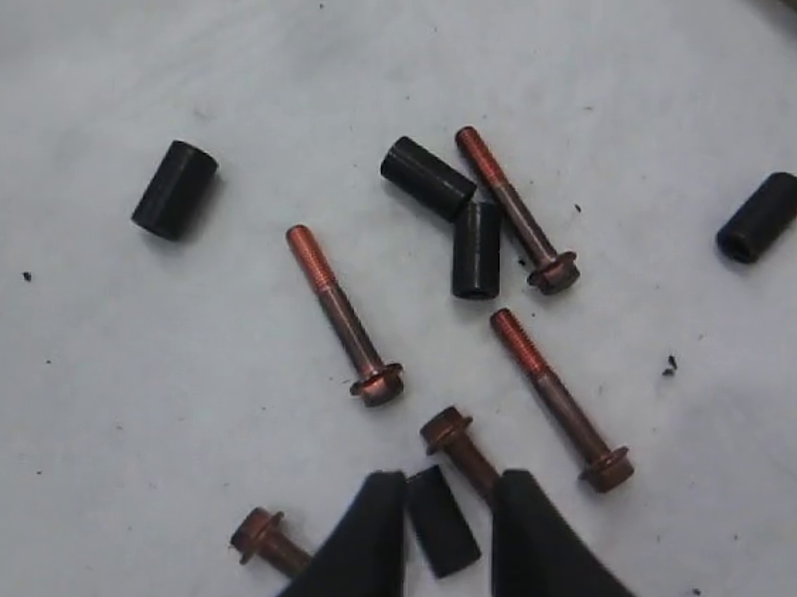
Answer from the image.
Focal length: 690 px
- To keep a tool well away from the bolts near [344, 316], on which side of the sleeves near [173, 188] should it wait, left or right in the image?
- Left.
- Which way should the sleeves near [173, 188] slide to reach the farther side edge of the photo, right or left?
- Right.
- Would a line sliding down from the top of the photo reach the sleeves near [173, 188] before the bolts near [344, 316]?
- Yes.
